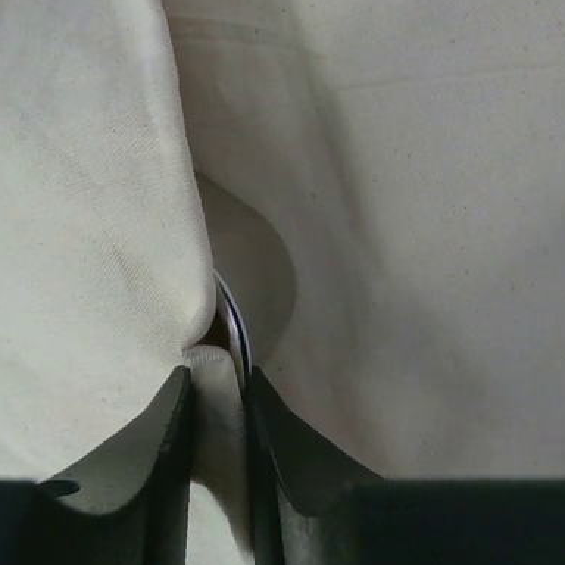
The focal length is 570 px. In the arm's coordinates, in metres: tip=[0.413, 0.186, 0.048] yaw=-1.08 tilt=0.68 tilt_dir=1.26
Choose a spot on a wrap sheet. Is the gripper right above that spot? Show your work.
Wrap sheet: pixel (461, 131)
Spot straight below the gripper: (259, 341)
Gap right in the picture ≈ 0.048 m
Gap up in the picture ≈ 0.062 m
Picture right, in the arm's axes = (cos(yaw), sin(yaw)) = (cos(-1.08), sin(-1.08)) = (0.471, -0.882)
Picture up, in the arm's axes = (-sin(yaw), cos(yaw)) = (0.882, 0.471)
Move = gap right × picture right + gap up × picture up = 0.048 × (0.471, -0.882) + 0.062 × (0.882, 0.471) = (0.077, -0.013) m
Goal = tip + move = (0.413, 0.186) + (0.077, -0.013) = (0.490, 0.173) m
Length of the move = √(0.077² + (-0.013)²) = 0.078 m
Lined up (within 0.02 m)? 0.078 ≥ 0.02, so no
